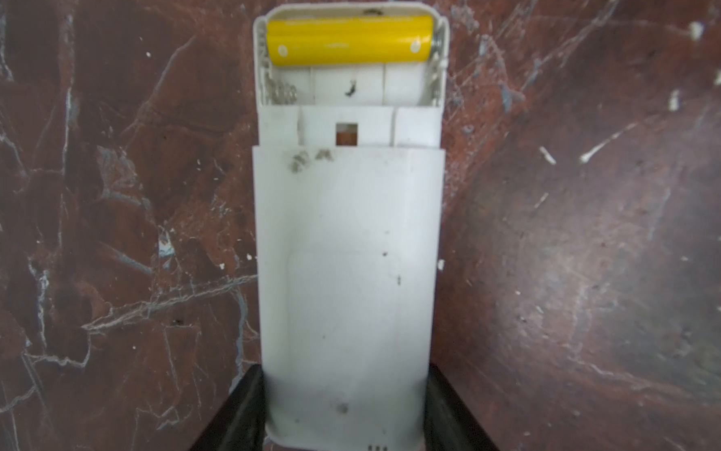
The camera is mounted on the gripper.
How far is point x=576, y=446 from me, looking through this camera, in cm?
9.3
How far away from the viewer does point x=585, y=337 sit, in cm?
8.6
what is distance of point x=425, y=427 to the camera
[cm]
8.9
